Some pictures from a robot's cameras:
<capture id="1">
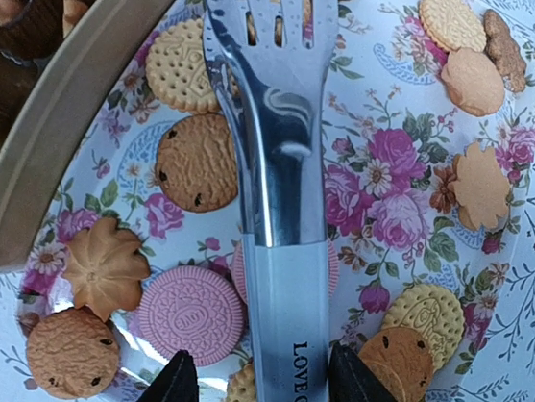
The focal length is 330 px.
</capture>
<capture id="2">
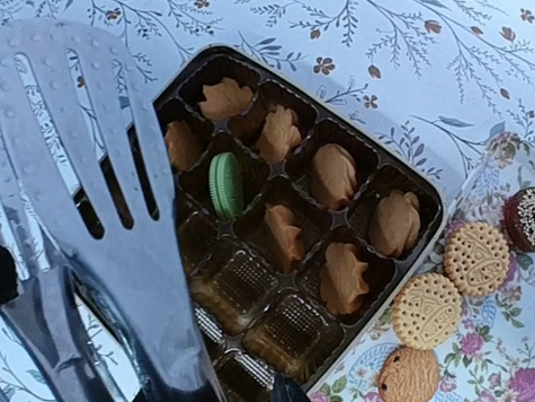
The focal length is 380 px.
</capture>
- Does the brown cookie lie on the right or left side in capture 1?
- Left
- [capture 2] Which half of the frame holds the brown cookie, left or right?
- Right
